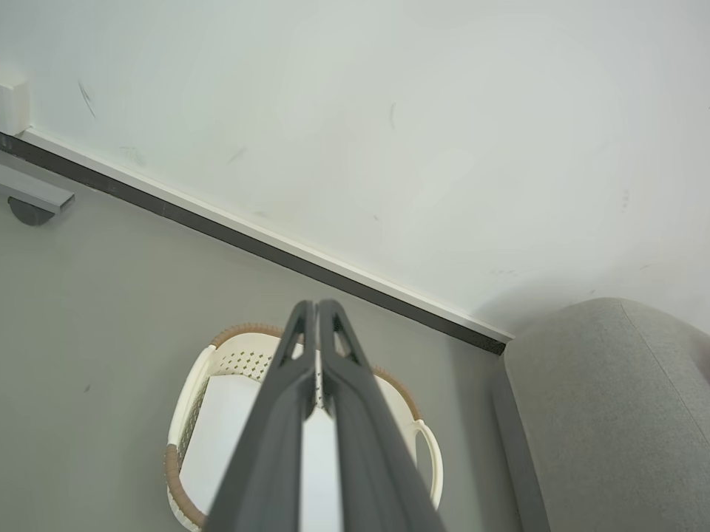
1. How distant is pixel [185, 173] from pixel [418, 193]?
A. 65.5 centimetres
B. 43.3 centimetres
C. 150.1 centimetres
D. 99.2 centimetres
B. 43.3 centimetres
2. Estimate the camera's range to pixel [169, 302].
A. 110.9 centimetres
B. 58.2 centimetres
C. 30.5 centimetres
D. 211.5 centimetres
B. 58.2 centimetres
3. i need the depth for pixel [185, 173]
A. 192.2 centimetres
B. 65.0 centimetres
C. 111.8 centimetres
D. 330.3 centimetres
B. 65.0 centimetres
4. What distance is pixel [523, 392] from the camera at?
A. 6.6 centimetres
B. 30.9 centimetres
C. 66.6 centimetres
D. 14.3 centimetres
C. 66.6 centimetres
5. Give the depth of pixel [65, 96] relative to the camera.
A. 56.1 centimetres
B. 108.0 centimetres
A. 56.1 centimetres
